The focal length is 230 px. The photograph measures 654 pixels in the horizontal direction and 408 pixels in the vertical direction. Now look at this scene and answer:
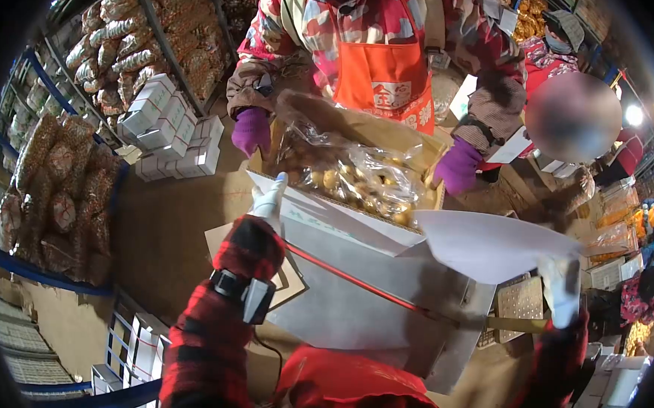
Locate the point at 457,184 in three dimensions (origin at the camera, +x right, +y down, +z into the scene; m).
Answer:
(0.270, -0.045, 0.424)

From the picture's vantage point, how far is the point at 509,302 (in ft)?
2.92

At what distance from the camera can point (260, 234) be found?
33.0cm

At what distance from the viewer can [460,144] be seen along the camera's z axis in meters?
0.39

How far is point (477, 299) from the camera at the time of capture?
23.67 inches

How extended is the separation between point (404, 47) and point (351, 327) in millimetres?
705

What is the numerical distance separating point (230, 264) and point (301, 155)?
1.187ft

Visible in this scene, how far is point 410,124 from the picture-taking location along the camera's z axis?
0.57 meters

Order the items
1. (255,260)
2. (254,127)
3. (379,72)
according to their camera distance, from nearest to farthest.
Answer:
(255,260), (379,72), (254,127)

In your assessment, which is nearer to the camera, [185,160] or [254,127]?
[254,127]

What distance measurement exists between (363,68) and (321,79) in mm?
177

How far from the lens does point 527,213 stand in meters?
1.74

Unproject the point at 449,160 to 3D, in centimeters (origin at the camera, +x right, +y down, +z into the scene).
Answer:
(24.2, -9.1, 40.7)

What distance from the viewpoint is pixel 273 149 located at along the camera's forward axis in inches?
22.12

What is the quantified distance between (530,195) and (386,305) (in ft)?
8.22

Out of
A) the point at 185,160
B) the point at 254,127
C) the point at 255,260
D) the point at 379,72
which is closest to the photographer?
the point at 255,260

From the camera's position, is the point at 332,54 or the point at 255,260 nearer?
the point at 255,260

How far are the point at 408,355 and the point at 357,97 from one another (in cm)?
72.3

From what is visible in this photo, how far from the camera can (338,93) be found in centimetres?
51.9

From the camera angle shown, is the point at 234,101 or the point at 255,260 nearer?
the point at 255,260

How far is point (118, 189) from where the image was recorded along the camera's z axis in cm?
157.3

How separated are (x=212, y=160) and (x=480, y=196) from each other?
86.37 inches

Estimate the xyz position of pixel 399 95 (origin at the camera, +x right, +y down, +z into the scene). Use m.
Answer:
(0.161, -0.245, 0.456)
